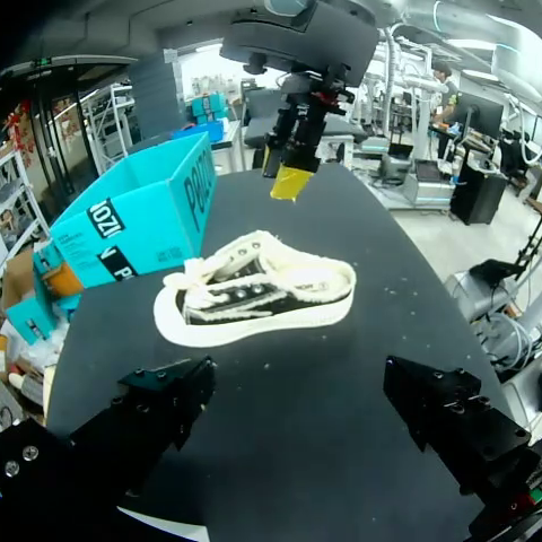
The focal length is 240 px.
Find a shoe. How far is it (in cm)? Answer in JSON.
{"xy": [260, 285], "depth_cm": 22.8}
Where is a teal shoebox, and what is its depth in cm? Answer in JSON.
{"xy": [137, 223], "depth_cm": 30.2}
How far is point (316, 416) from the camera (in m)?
0.218
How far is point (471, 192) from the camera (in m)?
1.599
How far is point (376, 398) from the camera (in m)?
0.227
